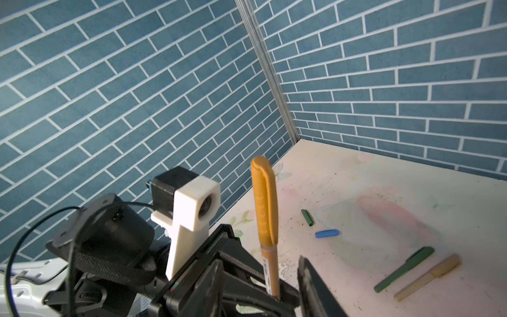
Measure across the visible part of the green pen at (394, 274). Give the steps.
True size ≈ 14.1 cm
Opposite edges: (374, 290), (431, 247)
Size in pixels = √((431 - 374)² + (290 - 247)²) = 71 px
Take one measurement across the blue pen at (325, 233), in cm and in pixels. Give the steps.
True size ≈ 6.2 cm
Opposite edges: (315, 235), (339, 231)
Size in pixels = √((339 - 315)² + (235 - 231)²) = 24 px
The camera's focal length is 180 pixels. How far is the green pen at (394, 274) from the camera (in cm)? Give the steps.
Distance = focal length × true size / size in pixels = 180 × 14.1 / 71 = 35.7 cm
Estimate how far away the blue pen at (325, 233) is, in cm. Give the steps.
Distance = focal length × true size / size in pixels = 180 × 6.2 / 24 = 46.5 cm
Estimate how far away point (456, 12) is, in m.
0.303
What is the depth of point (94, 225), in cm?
15.0
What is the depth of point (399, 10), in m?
0.352
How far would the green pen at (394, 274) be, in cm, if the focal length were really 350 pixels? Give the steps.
Distance = focal length × true size / size in pixels = 350 × 14.1 / 71 = 69.5 cm
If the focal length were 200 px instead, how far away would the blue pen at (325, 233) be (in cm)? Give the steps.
Distance = focal length × true size / size in pixels = 200 × 6.2 / 24 = 51.7 cm
